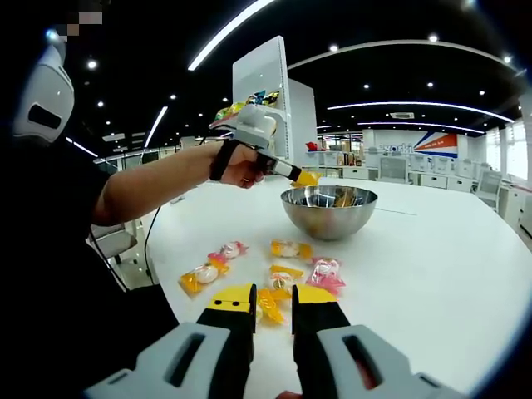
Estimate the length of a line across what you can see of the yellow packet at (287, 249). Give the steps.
Physical size ≈ 7.2 cm
Opposite edges: (270, 247), (311, 252)
Size in the image = √((311 - 270)² + (252 - 247)²) = 41 px
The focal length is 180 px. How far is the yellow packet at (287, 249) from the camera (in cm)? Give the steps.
Depth = focal length × physical size / size in the image = 180 × 7.2 / 41 = 31.6 cm
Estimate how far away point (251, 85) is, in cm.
140.7
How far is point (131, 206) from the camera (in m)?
0.234
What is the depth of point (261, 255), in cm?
30.3
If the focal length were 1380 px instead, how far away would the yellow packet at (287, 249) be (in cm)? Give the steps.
Depth = focal length × physical size / size in the image = 1380 × 7.2 / 41 = 242.3 cm
